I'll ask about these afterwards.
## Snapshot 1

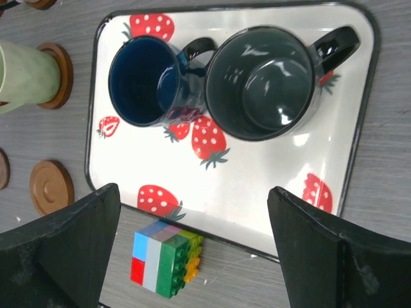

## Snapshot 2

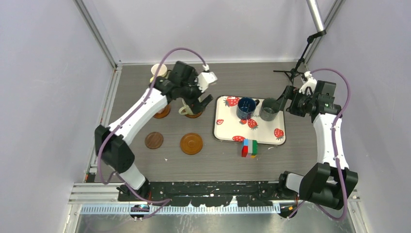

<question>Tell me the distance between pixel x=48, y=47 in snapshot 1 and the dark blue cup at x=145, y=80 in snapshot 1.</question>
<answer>The 3D distance between pixel x=48, y=47 in snapshot 1 and the dark blue cup at x=145, y=80 in snapshot 1 comes to 23.9 centimetres.</answer>
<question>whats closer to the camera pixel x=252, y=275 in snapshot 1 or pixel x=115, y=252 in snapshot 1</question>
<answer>In the depth comparison of pixel x=252, y=275 in snapshot 1 and pixel x=115, y=252 in snapshot 1, the closer one is pixel x=252, y=275 in snapshot 1.</answer>
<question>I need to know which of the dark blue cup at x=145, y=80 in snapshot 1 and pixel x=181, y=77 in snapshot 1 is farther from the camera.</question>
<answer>Of the dark blue cup at x=145, y=80 in snapshot 1 and pixel x=181, y=77 in snapshot 1, the one farther from the camera is the dark blue cup at x=145, y=80 in snapshot 1.</answer>
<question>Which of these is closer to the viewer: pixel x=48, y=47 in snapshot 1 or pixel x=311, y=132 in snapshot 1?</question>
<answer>Of pixel x=48, y=47 in snapshot 1 and pixel x=311, y=132 in snapshot 1, the camera is closer to pixel x=311, y=132 in snapshot 1.</answer>
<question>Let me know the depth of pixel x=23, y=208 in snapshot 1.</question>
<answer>Looking through the camera, pixel x=23, y=208 in snapshot 1 is about 53.7 centimetres away.</answer>
